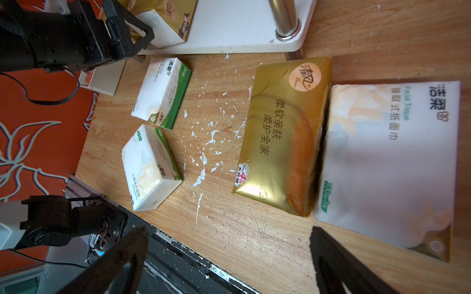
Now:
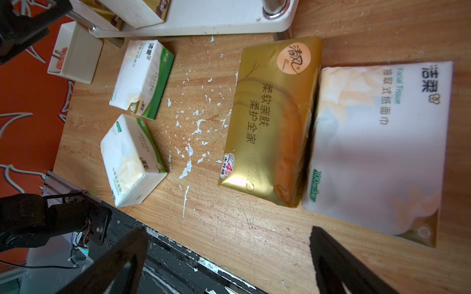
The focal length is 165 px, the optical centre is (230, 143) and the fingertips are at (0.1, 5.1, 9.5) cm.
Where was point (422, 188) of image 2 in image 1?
[433, 202]
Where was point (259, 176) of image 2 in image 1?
[271, 185]
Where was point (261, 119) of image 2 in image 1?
[274, 132]
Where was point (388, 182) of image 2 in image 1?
[398, 195]
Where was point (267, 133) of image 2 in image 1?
[279, 145]
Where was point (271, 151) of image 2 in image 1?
[284, 162]
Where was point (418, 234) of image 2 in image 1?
[431, 248]
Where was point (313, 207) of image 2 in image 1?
[325, 217]
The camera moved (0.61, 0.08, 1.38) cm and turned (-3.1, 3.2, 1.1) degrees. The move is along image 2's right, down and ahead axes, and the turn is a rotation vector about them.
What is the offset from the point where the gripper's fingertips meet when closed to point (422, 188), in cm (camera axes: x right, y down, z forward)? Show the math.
Match in image 1: (433, 202)
Lens distortion: small
With the camera's turn undone = (433, 202) rotated by (3.1, -3.2, -1.1) degrees = (409, 185)
Parallax in x = 409 - 422 = -13 px
Pixels from centre = 409 - 230 = 179 px
Depth = (focal length * move right - pixels from centre * move ahead) / parallax = (165 * 0.61 - 179 * 1.38) / (-13) = (100.65 - 247.02) / (-13) = -146.37 / (-13) = 11.3 cm
Right of the camera: about 13.2 cm
Down from the camera: about 2.9 cm
Offset = (right, down, depth) - fingertips = (13.2, 2.9, 11.3) - (0.1, 5.1, 9.5) = (13.1, -2.2, 1.8) cm
Would the fingertips close on that exact spot? no
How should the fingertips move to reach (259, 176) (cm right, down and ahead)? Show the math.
Match in image 1: (271, 185)
Lens distortion: small
With the camera's turn undone = (271, 185) rotated by (3.1, -3.2, -1.1) degrees = (262, 174)
Parallax in x = 262 - 259 = 3 px, too small to triangulate
Depth by eye: about 15.5 cm
Right of the camera: about 2.7 cm
Down from the camera: about 2.9 cm
Offset = (right, down, depth) - fingertips = (2.7, 2.9, 15.5) - (0.1, 5.1, 9.5) = (2.6, -2.2, 6.0) cm
Would the fingertips close on that exact spot? no
